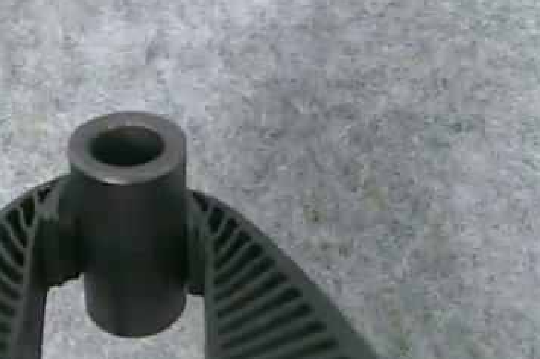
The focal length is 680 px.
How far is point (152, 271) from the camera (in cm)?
12.3
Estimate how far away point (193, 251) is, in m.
0.124
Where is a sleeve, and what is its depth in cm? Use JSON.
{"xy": [127, 228], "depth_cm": 11.7}
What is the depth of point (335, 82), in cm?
24.2
